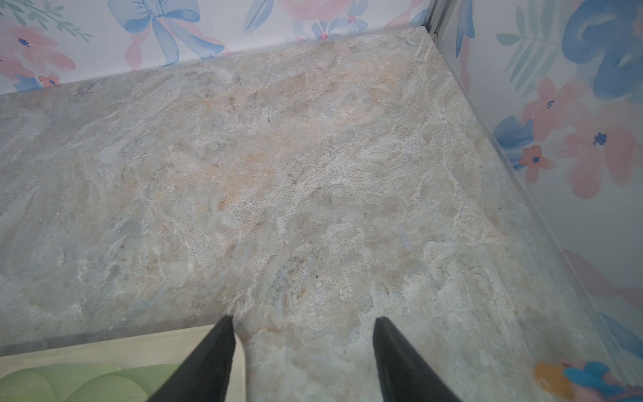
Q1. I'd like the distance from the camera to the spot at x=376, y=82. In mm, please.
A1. 377 mm

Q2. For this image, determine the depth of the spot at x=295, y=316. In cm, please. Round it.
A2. 25 cm

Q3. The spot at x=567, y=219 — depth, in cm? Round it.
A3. 29 cm

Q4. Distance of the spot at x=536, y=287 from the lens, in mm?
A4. 242 mm

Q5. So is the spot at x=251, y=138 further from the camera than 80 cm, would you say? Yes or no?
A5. no

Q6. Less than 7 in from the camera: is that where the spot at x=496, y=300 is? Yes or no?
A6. no

